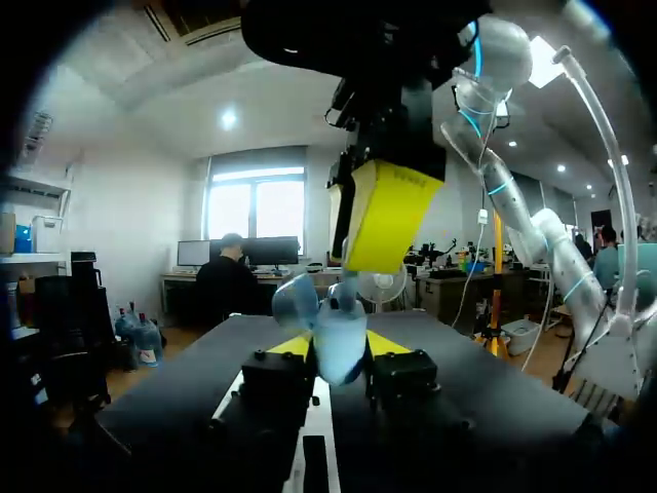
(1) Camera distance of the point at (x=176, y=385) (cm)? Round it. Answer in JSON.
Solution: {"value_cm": 23}
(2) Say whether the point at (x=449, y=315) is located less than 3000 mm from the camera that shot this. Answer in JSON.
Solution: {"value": true}
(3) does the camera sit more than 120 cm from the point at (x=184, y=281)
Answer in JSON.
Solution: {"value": true}
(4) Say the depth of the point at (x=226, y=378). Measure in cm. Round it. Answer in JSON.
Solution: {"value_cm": 29}
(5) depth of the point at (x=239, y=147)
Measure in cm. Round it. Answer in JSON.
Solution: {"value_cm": 263}
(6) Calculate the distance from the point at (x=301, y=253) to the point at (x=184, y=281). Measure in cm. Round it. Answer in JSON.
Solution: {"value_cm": 171}
